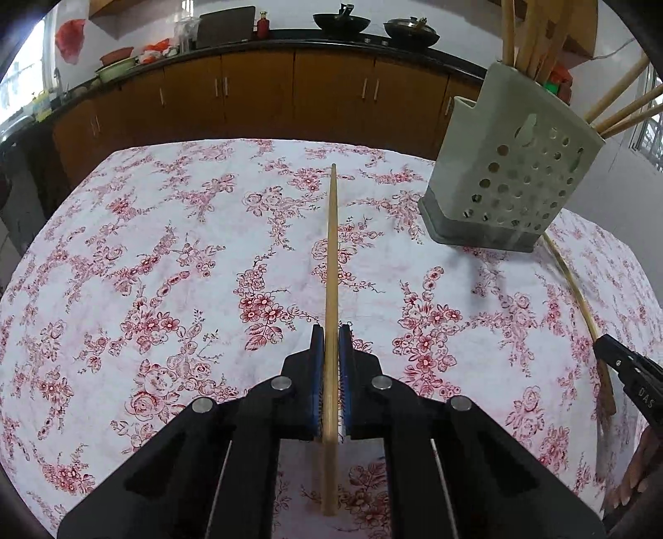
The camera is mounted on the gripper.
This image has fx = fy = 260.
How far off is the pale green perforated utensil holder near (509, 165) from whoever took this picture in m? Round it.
About 0.13 m from the camera.

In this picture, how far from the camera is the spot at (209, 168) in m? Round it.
0.23 m or so.

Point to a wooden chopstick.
(332, 248)

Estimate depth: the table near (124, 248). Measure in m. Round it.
About 0.15 m from the camera.

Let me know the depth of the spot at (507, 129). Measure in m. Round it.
It's about 0.11 m away.

